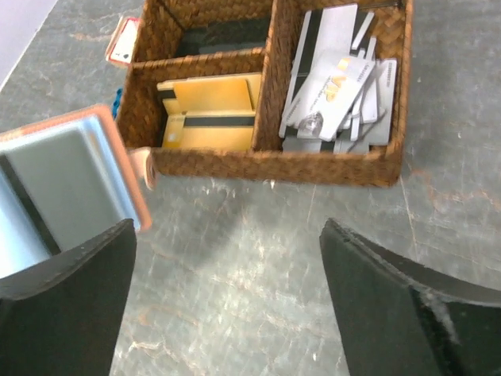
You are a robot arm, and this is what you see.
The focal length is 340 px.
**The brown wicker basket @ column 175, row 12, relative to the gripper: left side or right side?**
left

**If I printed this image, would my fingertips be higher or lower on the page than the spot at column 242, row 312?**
Higher.

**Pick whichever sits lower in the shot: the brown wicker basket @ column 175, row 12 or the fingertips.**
The fingertips.

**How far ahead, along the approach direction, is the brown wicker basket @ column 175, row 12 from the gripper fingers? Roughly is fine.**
Approximately 33 centimetres.

